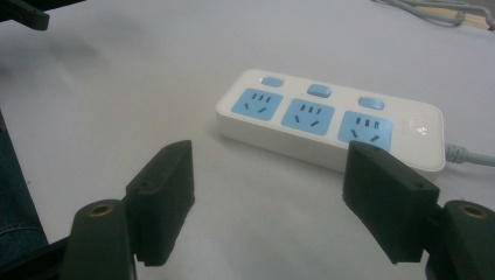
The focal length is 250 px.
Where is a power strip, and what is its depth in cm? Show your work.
Position in the image: (295, 116)
Edges: (218, 103), (443, 150)
Apparent size = sqrt((443 - 218)^2 + (150 - 103)^2) = 230 px
Real size: about 16.6 cm
Depth = focal length * real size / apparent size = 250 * 16.6 / 230 = 18.0 cm
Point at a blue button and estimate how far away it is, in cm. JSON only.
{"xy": [320, 90], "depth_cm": 21.1}
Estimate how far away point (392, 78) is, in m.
0.27
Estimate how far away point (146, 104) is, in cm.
26.3
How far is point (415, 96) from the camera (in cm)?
25.2
